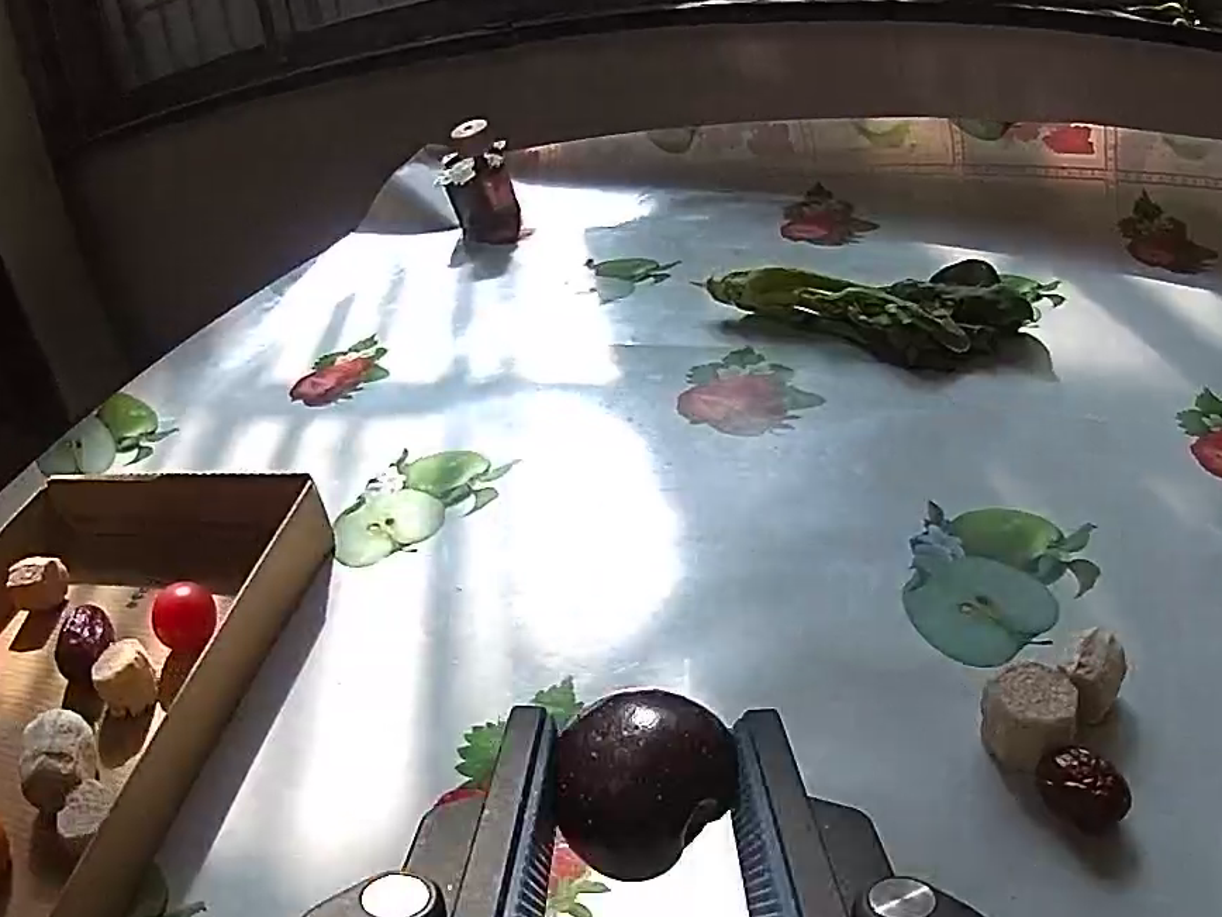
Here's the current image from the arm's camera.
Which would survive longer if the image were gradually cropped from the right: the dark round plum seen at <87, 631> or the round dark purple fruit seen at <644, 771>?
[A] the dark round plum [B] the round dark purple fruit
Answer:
A
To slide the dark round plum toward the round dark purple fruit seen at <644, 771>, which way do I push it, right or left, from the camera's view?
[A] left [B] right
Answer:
B
